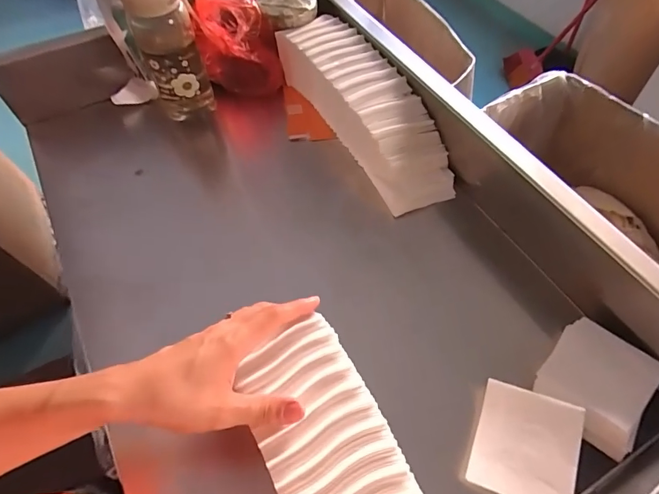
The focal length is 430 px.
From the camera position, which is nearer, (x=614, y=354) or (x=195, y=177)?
(x=614, y=354)

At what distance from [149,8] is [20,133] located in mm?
2337

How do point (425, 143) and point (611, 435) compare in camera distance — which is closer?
point (611, 435)

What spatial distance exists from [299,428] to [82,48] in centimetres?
64.9

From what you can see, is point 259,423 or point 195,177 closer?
point 259,423

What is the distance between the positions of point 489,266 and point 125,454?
1.634 feet

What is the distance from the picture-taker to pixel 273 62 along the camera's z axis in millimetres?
689

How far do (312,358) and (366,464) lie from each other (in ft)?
0.310

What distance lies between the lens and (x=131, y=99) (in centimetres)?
69.9

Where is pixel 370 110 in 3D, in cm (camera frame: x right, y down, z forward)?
(5.6, -18.3, 56.6)

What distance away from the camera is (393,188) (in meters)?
0.559

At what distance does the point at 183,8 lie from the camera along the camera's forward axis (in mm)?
595

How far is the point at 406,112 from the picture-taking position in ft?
1.859

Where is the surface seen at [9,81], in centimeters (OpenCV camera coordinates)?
(-46.3, -24.3, 65.6)

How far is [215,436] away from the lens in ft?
1.706

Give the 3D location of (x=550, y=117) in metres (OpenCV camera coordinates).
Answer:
(0.484, -0.283, 0.893)

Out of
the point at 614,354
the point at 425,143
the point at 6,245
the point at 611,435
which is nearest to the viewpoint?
the point at 611,435

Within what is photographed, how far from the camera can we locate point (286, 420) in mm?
343

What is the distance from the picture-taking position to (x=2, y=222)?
1290 mm

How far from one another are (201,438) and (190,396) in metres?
0.227

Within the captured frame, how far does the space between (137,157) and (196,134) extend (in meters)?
0.103

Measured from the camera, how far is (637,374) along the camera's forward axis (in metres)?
0.401

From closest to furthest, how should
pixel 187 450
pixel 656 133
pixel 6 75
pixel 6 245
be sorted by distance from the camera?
pixel 187 450 → pixel 6 75 → pixel 656 133 → pixel 6 245
